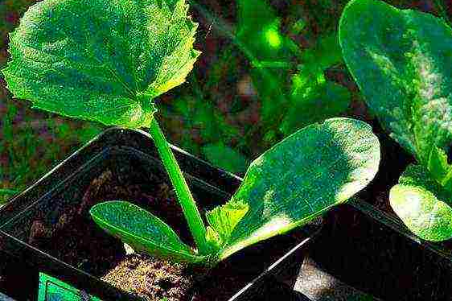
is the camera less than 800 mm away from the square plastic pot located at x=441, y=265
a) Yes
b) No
a
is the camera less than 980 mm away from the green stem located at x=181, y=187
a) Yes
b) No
a
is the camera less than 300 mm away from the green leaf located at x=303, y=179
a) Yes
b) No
b
